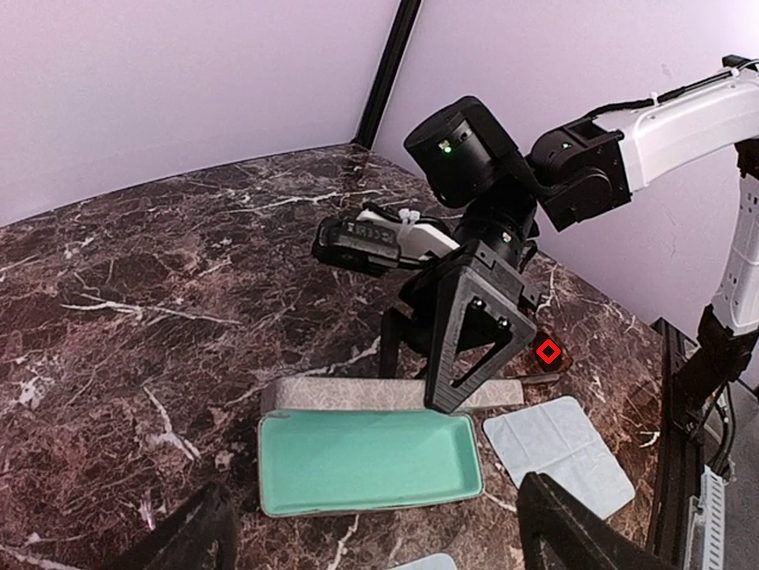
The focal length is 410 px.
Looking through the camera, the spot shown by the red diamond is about 16 inches away.
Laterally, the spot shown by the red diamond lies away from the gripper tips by 7 inches right.
